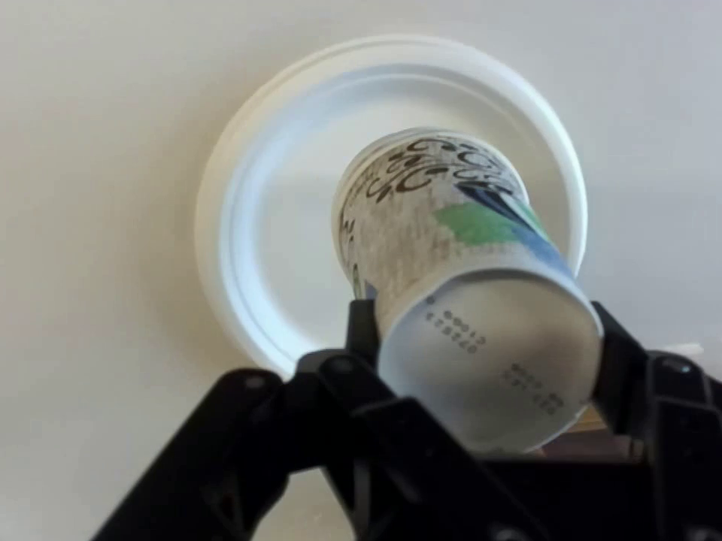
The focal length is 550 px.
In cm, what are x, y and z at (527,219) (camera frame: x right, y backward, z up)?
(5.0, -16.6, 1.5)

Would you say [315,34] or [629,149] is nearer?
[315,34]

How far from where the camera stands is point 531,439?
0.155 metres

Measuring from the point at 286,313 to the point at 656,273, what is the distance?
239mm

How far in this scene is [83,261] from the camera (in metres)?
0.330

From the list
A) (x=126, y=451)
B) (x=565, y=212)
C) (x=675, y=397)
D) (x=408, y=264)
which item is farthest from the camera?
(x=126, y=451)

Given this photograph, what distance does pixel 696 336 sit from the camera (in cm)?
37.3

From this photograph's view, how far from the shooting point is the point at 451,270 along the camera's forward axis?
5.37 inches

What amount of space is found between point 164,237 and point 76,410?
138 millimetres

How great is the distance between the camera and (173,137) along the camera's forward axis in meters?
0.309

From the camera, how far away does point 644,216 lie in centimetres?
34.0

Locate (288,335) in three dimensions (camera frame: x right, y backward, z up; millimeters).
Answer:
(-46, -347, -41)

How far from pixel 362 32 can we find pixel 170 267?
6.92 inches

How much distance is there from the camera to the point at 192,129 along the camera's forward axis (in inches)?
12.13

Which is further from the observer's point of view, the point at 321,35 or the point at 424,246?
the point at 321,35

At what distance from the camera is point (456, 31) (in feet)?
0.976

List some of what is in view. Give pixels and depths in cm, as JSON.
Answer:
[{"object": "white plate", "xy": [261, 225], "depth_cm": 32.6}]

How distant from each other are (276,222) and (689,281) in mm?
269
